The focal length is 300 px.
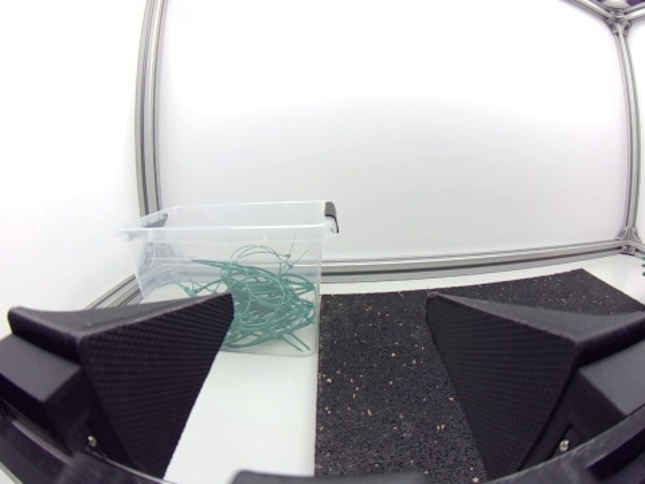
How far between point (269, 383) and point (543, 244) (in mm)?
721

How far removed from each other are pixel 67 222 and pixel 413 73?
0.698 m

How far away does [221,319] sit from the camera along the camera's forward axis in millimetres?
97

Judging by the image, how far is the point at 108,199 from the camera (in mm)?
468

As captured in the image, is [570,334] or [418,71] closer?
[570,334]

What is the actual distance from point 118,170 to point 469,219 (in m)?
0.748

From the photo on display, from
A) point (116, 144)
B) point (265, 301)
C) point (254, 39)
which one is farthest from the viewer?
point (254, 39)

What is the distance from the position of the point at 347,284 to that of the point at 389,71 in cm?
43.9

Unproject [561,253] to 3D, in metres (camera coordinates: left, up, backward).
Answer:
(-0.601, -0.042, -0.598)

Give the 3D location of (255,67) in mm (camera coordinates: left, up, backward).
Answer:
(138, 352, -538)

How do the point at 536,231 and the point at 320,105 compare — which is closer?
the point at 320,105

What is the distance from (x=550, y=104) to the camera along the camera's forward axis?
0.540 m

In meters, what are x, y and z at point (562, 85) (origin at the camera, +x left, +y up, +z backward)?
(-0.619, 0.388, -0.522)

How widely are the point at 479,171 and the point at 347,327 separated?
1.464 ft

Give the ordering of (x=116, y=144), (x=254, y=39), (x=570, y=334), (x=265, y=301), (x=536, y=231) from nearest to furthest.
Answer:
(x=570, y=334), (x=265, y=301), (x=116, y=144), (x=254, y=39), (x=536, y=231)

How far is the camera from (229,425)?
252 millimetres

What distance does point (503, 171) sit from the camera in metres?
0.591

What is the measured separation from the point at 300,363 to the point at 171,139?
1.727ft

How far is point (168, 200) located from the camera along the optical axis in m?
0.615

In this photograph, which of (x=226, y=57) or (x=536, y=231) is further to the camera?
(x=536, y=231)

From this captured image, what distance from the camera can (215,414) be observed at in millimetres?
265

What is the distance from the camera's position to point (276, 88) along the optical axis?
55.0cm

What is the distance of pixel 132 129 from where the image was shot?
1.719 ft
